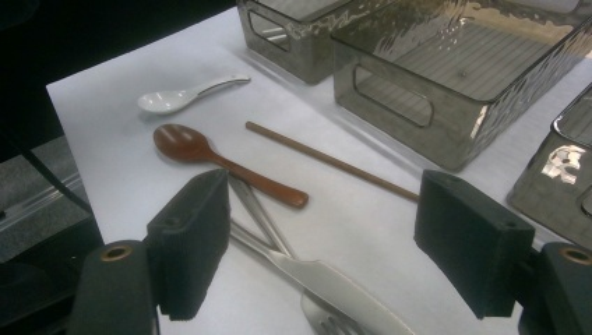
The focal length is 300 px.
Report the depth value at the spot at pixel [494, 190].
(1) 0.143 m (2) 0.408 m (3) 0.242 m (4) 0.085 m
-> 3
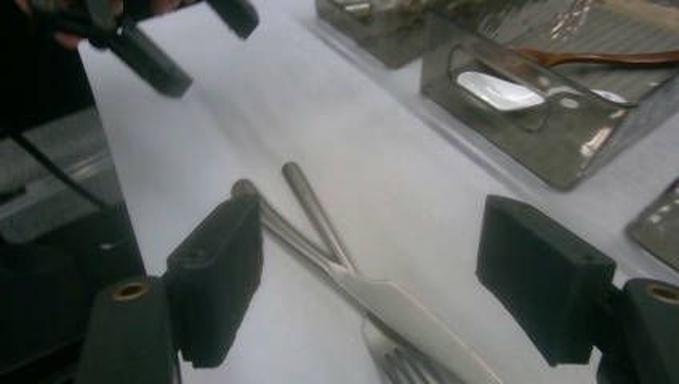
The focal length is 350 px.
Report the depth value at the spot at pixel [487, 21].
(1) 0.307 m (2) 1.329 m (3) 0.639 m (4) 2.765 m
-> 1
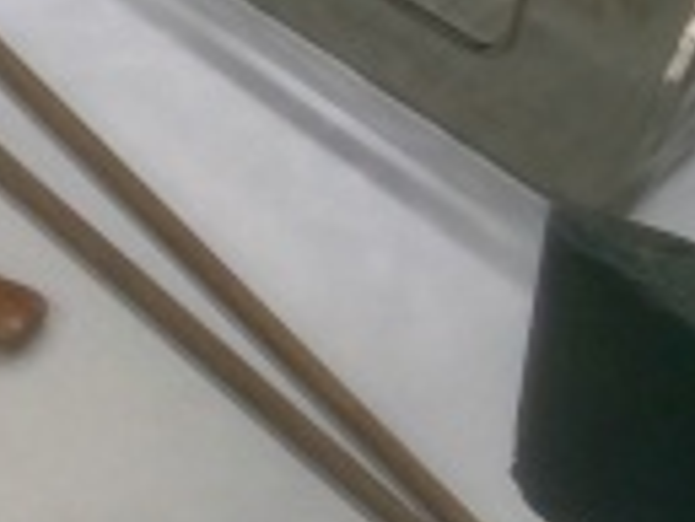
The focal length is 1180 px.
Report the depth value at the spot at pixel [94, 298].
(1) 0.257 m (2) 0.418 m
-> 1
